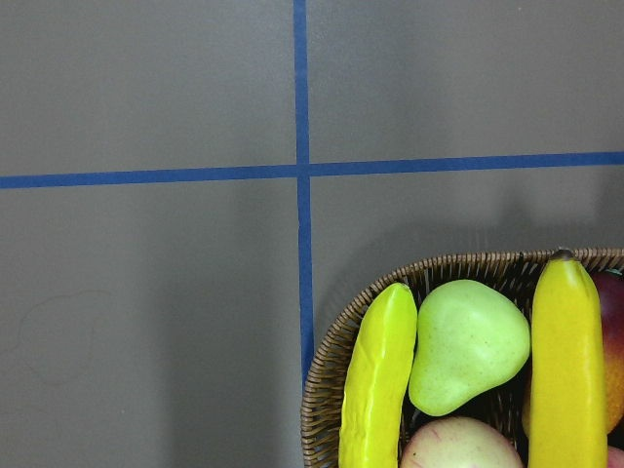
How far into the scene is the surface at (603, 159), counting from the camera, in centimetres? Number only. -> 34.7
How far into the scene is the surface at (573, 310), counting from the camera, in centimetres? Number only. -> 25.0
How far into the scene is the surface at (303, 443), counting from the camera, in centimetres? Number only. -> 30.3
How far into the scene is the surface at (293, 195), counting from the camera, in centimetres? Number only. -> 35.6
